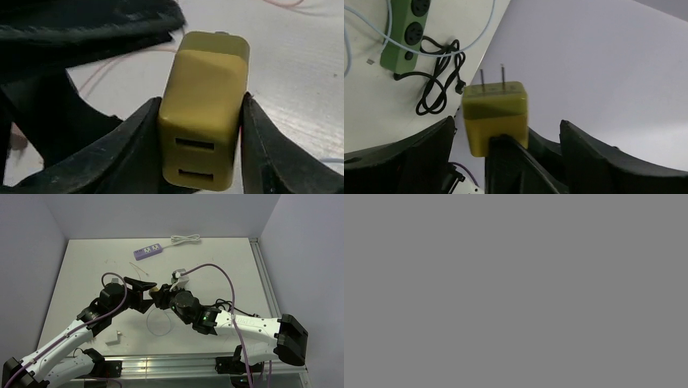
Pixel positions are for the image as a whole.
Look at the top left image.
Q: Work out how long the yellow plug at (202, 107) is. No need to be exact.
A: Somewhere around 2 inches.
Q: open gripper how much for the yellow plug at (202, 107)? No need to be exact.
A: Something like 1 inch.
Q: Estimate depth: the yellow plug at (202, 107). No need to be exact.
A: It's roughly 5 inches from the lens.
